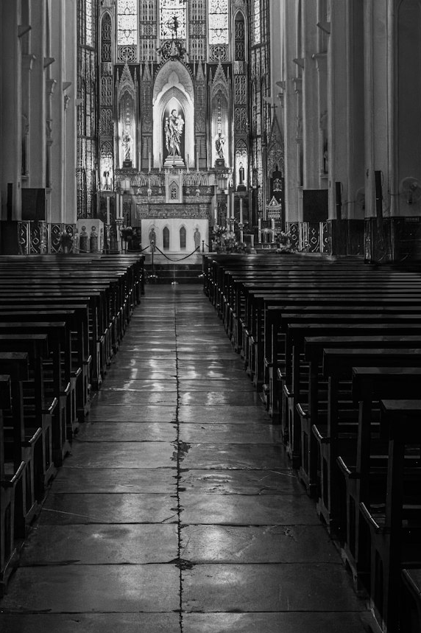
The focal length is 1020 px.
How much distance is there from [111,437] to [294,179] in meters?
21.8

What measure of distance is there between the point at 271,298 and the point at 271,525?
2.50 metres

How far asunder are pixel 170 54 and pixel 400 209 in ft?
85.7

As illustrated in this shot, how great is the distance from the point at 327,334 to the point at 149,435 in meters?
1.97

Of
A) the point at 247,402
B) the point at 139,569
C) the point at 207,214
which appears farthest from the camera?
the point at 207,214

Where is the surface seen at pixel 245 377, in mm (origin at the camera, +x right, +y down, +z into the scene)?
(285, 496, 8465)

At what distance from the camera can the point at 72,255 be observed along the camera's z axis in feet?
67.3

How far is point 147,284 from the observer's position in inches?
1004

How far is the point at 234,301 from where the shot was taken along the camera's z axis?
11269 mm

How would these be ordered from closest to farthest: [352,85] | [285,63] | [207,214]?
[352,85]
[285,63]
[207,214]

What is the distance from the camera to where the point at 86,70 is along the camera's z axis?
37786mm

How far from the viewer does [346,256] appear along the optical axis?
16.7 m

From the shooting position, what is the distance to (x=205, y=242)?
2804 cm

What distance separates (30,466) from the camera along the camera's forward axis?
430cm

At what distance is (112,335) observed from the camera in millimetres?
10352

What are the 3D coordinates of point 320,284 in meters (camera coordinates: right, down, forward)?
(0.89, -0.27, 8.31)

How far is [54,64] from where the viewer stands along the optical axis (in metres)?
26.7

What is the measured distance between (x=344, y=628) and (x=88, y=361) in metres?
4.47

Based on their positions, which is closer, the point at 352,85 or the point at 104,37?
the point at 352,85

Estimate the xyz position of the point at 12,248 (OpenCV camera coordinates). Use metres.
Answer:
(-3.48, -1.18, 17.73)

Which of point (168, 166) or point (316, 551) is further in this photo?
point (168, 166)

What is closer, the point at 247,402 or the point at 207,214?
the point at 247,402

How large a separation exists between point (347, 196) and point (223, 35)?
24.3 metres
